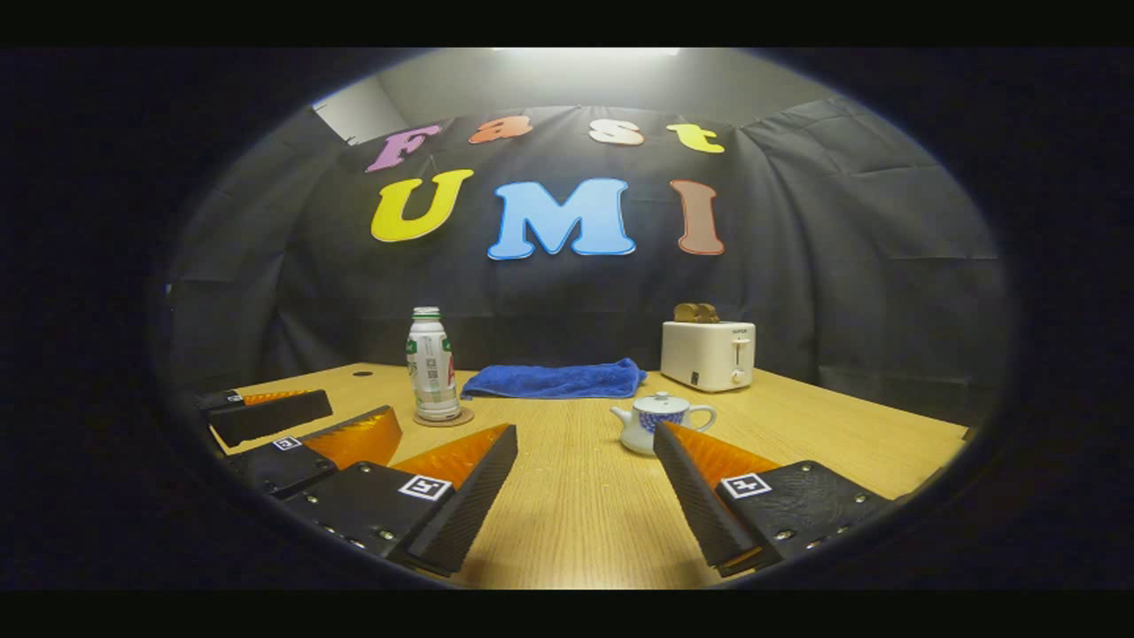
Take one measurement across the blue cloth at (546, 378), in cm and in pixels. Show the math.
True size ≈ 33.7 cm
Opposite edges: (468, 380), (645, 377)
Size in the image = √((645 - 468)² + (380 - 377)²) = 177 px
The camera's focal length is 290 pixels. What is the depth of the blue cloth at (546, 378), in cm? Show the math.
Depth = focal length × true size / size in the image = 290 × 33.7 / 177 = 55.2 cm
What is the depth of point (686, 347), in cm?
54.2
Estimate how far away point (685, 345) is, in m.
0.547
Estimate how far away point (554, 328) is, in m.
0.693
